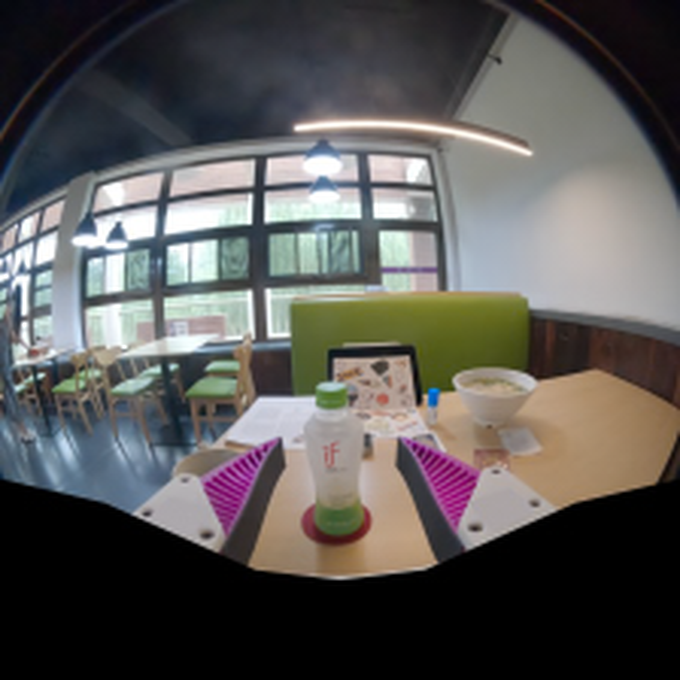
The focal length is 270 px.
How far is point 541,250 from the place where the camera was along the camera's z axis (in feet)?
4.277

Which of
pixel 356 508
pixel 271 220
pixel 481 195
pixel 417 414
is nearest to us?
pixel 356 508

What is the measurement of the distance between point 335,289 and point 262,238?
3.563 ft

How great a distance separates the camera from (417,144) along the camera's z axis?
8.712ft

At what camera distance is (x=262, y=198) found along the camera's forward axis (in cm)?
283.2

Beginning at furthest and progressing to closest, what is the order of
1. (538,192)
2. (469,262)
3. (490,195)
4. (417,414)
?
(469,262) > (490,195) > (538,192) > (417,414)

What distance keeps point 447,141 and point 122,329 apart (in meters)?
4.856

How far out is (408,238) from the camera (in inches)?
121.27

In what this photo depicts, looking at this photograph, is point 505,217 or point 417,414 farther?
point 505,217

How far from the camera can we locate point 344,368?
28.24 inches

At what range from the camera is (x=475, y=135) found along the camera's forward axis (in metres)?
0.832

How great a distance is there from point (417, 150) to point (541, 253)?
243.1cm

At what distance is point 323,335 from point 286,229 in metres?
2.170

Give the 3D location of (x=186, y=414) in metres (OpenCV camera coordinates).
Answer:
(-1.630, 0.800, 2.400)

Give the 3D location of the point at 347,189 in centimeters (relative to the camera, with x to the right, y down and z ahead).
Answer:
(9.2, -186.7, 295.6)

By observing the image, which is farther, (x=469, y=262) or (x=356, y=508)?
(x=469, y=262)

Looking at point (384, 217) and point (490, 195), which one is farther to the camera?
point (384, 217)

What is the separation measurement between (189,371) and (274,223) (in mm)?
2047

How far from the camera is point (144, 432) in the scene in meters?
1.666

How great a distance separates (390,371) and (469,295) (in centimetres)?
83.0

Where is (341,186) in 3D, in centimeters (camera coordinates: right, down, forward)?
(1.6, -190.1, 293.5)

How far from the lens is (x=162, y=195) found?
8.073 feet

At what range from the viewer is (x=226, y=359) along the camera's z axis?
279.7 cm
